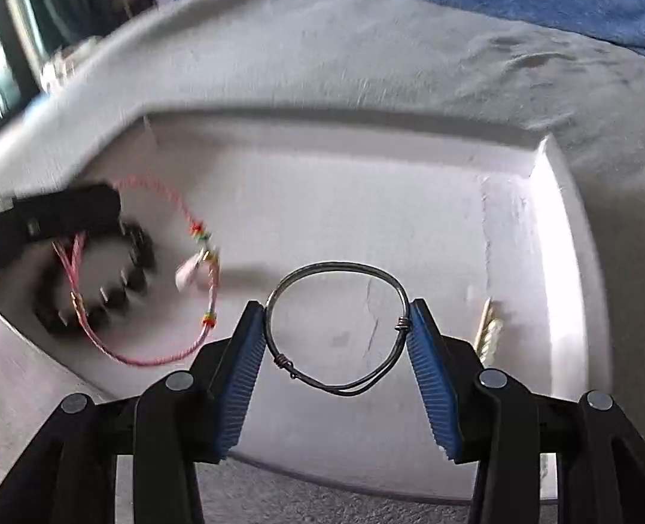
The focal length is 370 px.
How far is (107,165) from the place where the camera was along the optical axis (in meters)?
0.23

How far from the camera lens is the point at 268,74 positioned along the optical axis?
33.2 centimetres

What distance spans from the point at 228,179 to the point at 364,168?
8.8 centimetres

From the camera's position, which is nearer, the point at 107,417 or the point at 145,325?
the point at 107,417

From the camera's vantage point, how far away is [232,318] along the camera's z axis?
0.550 feet

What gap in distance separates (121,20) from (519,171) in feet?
7.02

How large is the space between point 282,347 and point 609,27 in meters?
0.73

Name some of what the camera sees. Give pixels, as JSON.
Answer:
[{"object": "pink cord bracelet", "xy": [146, 272]}, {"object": "silver wire bangle", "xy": [338, 275]}]

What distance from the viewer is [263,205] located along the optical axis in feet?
0.70

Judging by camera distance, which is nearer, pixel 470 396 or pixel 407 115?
pixel 470 396

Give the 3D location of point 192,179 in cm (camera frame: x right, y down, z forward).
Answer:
(-8.9, -5.5, 23.6)

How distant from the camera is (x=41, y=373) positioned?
6.01 inches

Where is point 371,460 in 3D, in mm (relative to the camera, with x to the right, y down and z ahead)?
(18, 75, 123)

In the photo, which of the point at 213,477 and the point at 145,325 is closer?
the point at 213,477

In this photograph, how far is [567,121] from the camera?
0.24m

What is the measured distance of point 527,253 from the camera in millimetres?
168

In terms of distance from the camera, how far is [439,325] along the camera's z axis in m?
0.15

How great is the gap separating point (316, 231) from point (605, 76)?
0.41 metres
